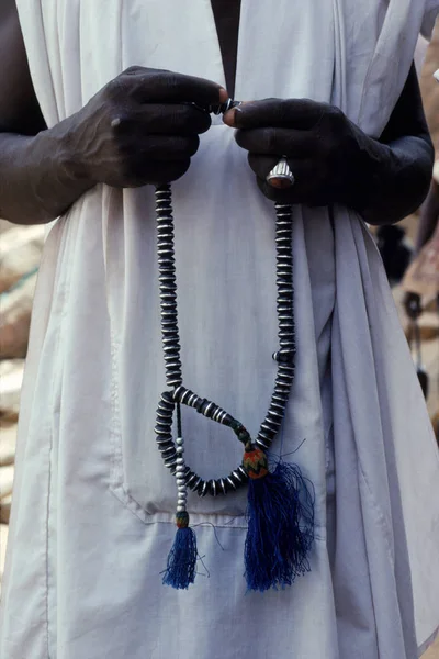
Report the depth value at the blue tassel seen at (277,523).
(1) 1.39 metres (2) 2.00 metres (3) 4.12 metres (4) 2.87 metres
(1)
Range to the strand of beads?
(1) 0.70 metres (2) 1.43 metres
(2)
Find the distance between the surface at (64,470) and the camera.
(1) 3.11 metres (2) 1.43 metres (3) 14.67 metres (4) 6.75 metres
(2)
Please report the distance between the lens and the surface at (85,286).
(1) 1.47 metres (2) 3.12 metres
(1)
how far between the strand of beads seen at (175,355) and the blue tassel seen at (277,523)
(1) 0.18 metres (2) 0.10 metres (3) 0.33 metres
(1)
What depth does the camera see the silk thread tassel cord seen at (184,534) at?
(1) 0.79 metres (2) 1.39 metres
(2)
In the actual world, the surface at (64,470) is how far from the surface at (85,286)?
(1) 0.18 metres (2) 0.03 metres (3) 0.10 metres (4) 0.05 metres
(1)
I'm wondering how far the surface at (71,493) is from the silk thread tassel cord seen at (184,534).
(1) 0.12 metres (2) 0.25 metres
(1)
